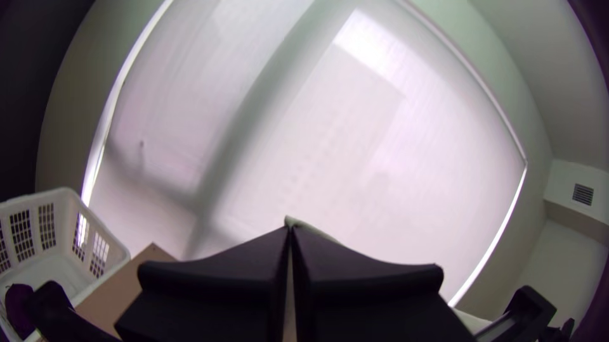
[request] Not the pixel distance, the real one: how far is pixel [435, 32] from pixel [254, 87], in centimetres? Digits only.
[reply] 73.4
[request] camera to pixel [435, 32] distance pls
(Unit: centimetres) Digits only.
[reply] 57.0
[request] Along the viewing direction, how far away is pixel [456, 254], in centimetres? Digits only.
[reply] 75.8
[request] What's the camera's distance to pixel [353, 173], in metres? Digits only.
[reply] 0.674
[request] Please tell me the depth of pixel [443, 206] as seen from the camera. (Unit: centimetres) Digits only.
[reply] 70.7
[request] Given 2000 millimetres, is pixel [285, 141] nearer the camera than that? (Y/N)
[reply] Y
